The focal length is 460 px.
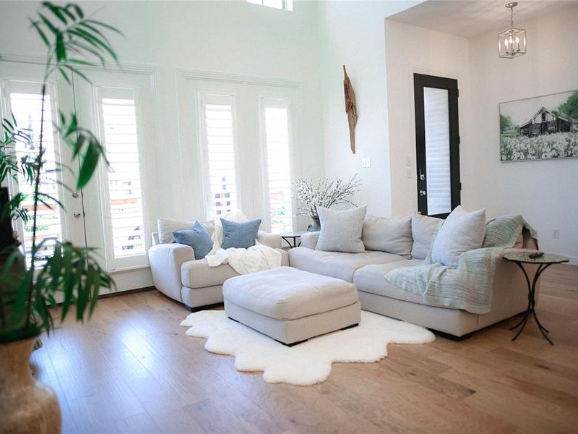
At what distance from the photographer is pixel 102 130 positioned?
184 inches

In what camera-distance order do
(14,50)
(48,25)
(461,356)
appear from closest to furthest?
(48,25), (461,356), (14,50)

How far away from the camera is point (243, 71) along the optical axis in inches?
217

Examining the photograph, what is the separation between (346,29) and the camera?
18.6ft

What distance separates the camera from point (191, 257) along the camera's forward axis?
14.2 feet

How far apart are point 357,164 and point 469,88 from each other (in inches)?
74.6

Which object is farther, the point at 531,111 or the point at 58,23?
the point at 531,111

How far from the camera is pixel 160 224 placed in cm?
473

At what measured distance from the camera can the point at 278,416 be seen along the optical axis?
223cm

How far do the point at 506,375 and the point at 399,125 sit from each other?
3374 millimetres

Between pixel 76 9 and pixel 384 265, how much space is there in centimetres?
287

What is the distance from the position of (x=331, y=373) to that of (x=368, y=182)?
328 centimetres

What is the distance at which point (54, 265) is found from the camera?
169cm

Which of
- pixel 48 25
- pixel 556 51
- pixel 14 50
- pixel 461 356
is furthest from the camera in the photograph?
pixel 556 51

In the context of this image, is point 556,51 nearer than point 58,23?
No

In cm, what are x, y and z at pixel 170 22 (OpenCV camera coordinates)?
(-130, -214, 503)

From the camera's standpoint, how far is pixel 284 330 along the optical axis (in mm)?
3078

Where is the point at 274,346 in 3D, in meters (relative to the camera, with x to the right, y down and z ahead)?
(-0.10, 0.88, 3.11)

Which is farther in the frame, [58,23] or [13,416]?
[58,23]

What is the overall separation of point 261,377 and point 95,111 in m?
3.35

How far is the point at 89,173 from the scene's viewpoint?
1461 mm

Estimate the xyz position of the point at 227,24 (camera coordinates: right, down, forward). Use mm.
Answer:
(-726, -2263, 5379)

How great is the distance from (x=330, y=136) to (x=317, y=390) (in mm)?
4187
